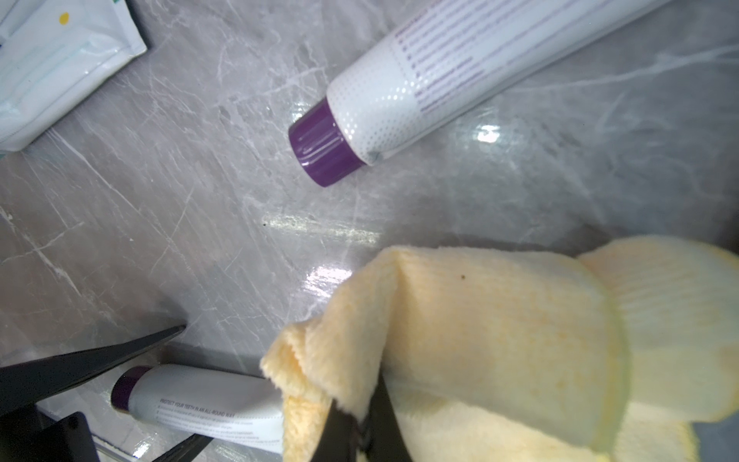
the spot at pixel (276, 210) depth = 135 mm
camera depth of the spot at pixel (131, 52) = 135 mm
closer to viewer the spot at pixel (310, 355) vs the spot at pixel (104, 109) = The spot at pixel (310, 355)
